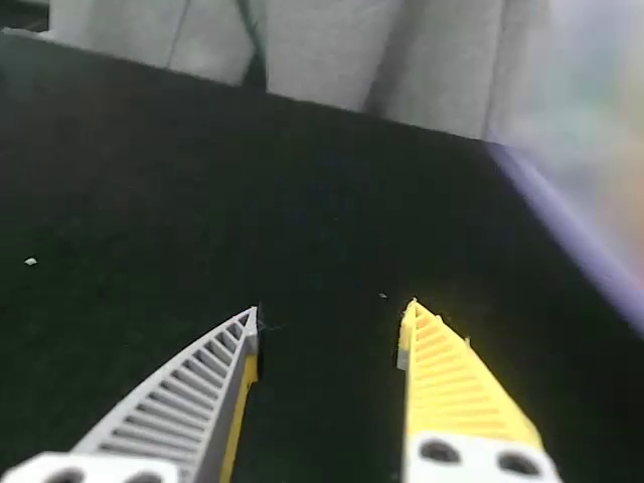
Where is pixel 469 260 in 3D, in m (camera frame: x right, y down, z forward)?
(0.109, 0.016, 0.308)

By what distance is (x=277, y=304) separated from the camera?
258 mm

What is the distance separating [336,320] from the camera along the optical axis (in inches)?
10.10

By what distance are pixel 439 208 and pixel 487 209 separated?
0.040 metres

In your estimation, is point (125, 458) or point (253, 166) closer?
point (125, 458)

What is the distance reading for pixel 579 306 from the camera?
291 mm

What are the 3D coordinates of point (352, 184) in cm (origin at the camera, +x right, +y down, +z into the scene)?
(3.4, -4.0, 35.0)

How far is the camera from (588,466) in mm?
215

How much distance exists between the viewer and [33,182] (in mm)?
302

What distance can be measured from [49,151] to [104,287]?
13.8 cm

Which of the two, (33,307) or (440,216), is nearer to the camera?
(33,307)

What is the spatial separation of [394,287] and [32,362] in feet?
0.645

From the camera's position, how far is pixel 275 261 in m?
0.282

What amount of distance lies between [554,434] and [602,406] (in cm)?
3.7

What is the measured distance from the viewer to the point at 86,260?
26.2cm

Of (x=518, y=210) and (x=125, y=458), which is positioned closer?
(x=125, y=458)

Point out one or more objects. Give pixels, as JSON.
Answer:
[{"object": "pouch", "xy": [588, 201]}]

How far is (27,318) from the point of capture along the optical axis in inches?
9.08
